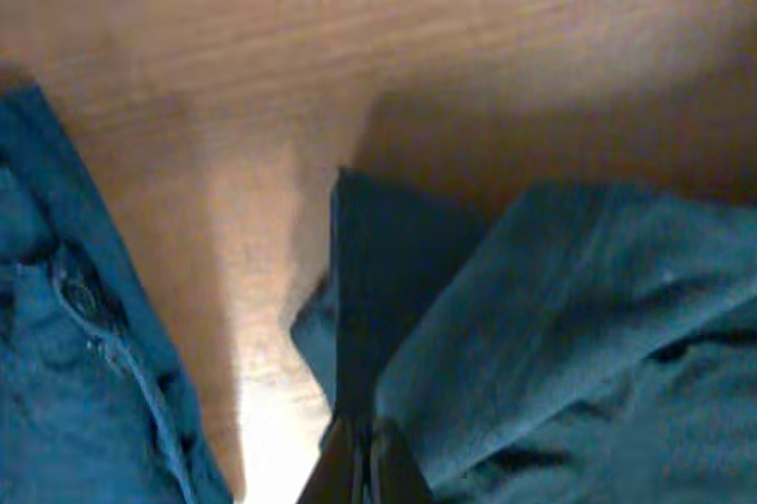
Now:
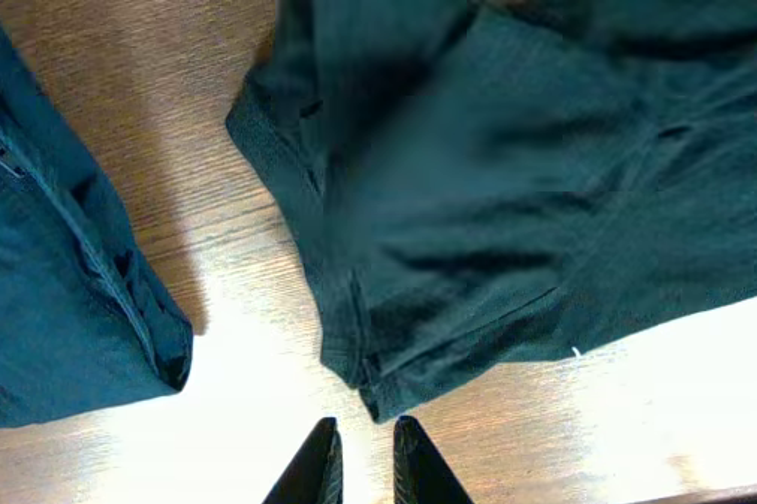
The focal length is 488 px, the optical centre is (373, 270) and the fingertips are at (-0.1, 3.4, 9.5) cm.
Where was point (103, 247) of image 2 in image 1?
[175, 431]
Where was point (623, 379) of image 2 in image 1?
out of view
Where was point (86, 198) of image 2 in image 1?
[168, 388]
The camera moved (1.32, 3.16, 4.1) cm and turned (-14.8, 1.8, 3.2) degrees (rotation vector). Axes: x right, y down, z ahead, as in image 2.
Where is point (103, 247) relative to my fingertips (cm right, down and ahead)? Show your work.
Match in image 1: (175, 431)
Lens distortion: small
With the camera's turn undone = (175, 431) rotated by (14.8, -1.8, -3.2) degrees = (173, 311)
Shift in x = 173 - 103 = 70 px
Pixels from centre = 173 - 373 = -200 px
Depth = (focal length * move right - pixels from centre * move ahead) / shift = (488 * 1.32 - (-200) * 4.1) / 70 = (644.16 - (-820)) / 70 = 1464.16 / 70 = 20.9 cm
Right of the camera = (x - centre x) * depth / focal length = (103 - 373) * 20.9 / 488 = -11.6 cm
Down from the camera = (y - centre y) * depth / focal length = (247 - 270) * 20.9 / 488 = -1.0 cm
From the fingertips = (right, down, depth) - fingertips = (-11.6, -1.0, 20.9) - (-0.1, 3.4, 9.5) = (-11.5, -4.4, 11.4) cm
Is that point where the fingertips would close? no
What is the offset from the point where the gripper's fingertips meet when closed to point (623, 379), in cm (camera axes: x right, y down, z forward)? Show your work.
Match in image 1: out of view, so can't triangulate
Depth by eye ~ 30.1 cm
Right of the camera ~ 15.6 cm
Down from the camera ~ 6.8 cm
From the fingertips = (right, down, depth) - fingertips = (15.6, 6.8, 30.1) - (-0.1, 3.4, 9.5) = (15.7, 3.4, 20.6) cm
Is that point where the fingertips would close? no
